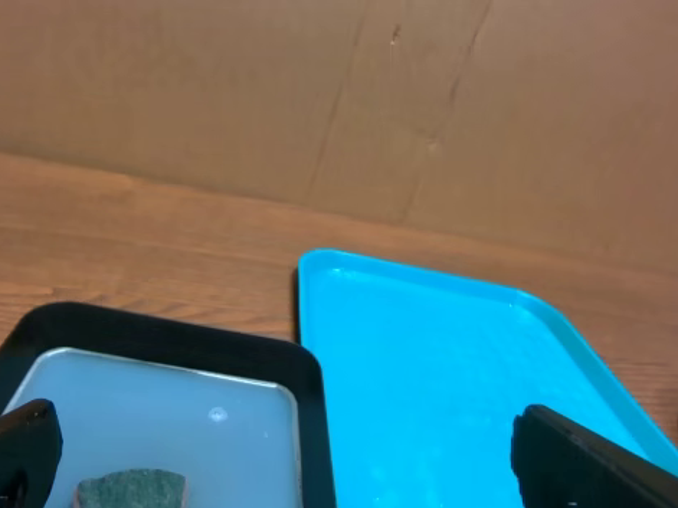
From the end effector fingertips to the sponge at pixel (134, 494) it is 162 mm.
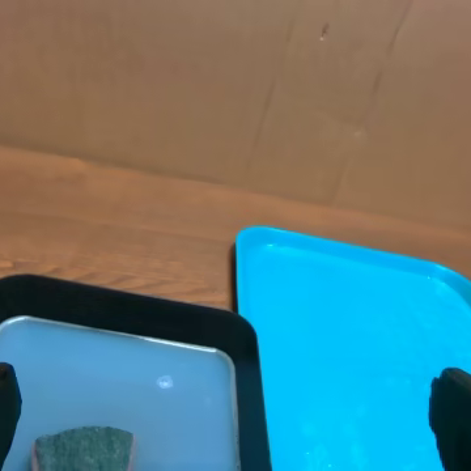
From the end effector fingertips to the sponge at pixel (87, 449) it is 162 mm.
